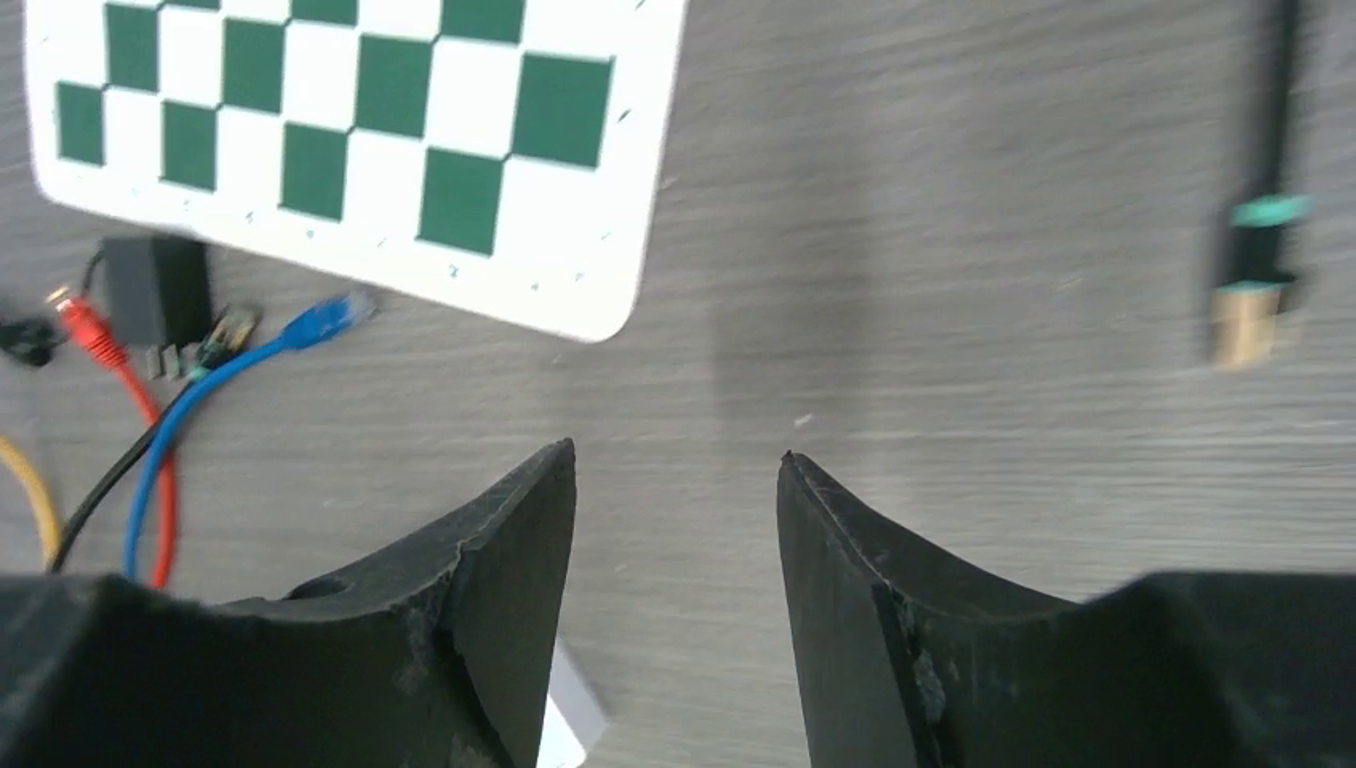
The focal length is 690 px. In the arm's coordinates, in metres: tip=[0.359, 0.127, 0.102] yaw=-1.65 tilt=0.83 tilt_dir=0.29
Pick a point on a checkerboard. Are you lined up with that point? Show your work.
Checkerboard: pixel (406, 144)
Where the gripper would land if lowered vertically: (769, 406)
Error right in the image ≈ -0.141 m
Error up in the image ≈ 0.094 m
Image right, in the arm's axes = (cos(yaw), sin(yaw)) = (cos(-1.65), sin(-1.65)) = (-0.079, -0.997)
Image up, in the arm's axes = (-sin(yaw), cos(yaw)) = (0.997, -0.079)
Move = error right × image right + error up × image up = -0.141 × (-0.079, -0.997) + 0.094 × (0.997, -0.079) = (0.105, 0.133) m
Target = tip + move = (0.359, 0.127) + (0.105, 0.133) = (0.464, 0.260) m
Length of the move = √(0.105² + 0.133²) = 0.169 m
Lined up (within 0.02 m)? 0.169 ≥ 0.02, so no
